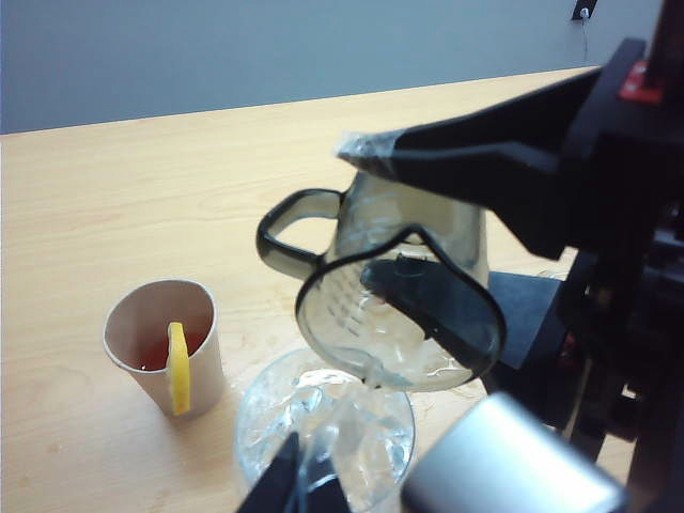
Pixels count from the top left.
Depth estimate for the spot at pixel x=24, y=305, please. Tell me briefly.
The spot at pixel x=24, y=305 lies at roughly 445 millimeters from the camera.
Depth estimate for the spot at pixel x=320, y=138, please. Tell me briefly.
The spot at pixel x=320, y=138 lies at roughly 632 millimeters from the camera.
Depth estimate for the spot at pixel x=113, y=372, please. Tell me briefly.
The spot at pixel x=113, y=372 lies at roughly 402 millimeters from the camera.
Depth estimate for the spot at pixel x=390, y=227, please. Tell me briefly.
The spot at pixel x=390, y=227 lies at roughly 145 millimeters from the camera.
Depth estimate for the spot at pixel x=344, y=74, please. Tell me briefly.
The spot at pixel x=344, y=74 lies at roughly 1653 millimeters from the camera.
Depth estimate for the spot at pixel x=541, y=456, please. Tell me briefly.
The spot at pixel x=541, y=456 lies at roughly 65 millimeters from the camera.
